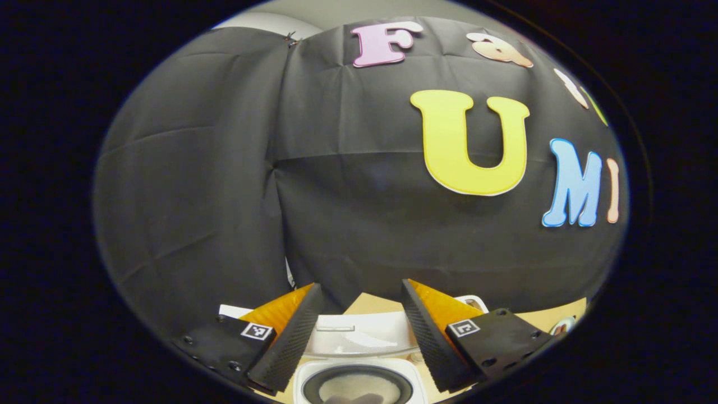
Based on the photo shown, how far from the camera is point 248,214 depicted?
1.855ft

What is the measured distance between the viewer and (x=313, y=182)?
0.604 meters

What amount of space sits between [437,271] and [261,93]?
1014 mm

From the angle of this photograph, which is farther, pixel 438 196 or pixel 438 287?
pixel 438 287

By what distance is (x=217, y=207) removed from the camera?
0.460 m

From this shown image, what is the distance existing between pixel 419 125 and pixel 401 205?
0.270 meters

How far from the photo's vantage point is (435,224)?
19.34 inches

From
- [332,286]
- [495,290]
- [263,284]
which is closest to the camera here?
[495,290]

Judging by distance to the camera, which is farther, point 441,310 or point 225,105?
point 225,105

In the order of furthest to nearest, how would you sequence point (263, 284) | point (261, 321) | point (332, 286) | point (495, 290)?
point (332, 286), point (263, 284), point (495, 290), point (261, 321)

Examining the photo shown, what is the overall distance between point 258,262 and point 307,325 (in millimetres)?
645

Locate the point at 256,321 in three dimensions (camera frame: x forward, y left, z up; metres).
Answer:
(0.073, 0.063, -0.081)

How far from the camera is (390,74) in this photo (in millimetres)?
427

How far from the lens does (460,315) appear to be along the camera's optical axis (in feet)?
0.248

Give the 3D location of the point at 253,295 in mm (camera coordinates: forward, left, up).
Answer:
(559, 439, -430)

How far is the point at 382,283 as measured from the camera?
60.8cm

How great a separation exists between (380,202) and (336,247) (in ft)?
0.849

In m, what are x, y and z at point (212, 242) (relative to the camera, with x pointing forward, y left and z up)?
(0.441, 0.497, -0.145)

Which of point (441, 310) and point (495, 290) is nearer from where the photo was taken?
point (441, 310)

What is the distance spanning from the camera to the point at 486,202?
1.363 feet

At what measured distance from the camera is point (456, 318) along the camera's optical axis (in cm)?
7.4

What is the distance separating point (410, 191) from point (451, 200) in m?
0.125

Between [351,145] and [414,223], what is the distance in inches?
13.01
